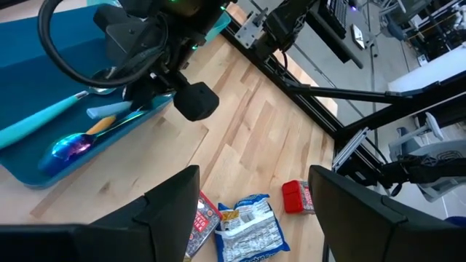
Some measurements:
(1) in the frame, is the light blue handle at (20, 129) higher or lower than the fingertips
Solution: Higher.
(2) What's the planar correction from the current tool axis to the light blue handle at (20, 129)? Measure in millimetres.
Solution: Left by 275 mm, then down by 39 mm.
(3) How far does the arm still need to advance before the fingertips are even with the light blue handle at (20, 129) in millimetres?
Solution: 174 mm.
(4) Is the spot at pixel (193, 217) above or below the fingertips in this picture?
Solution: Below.
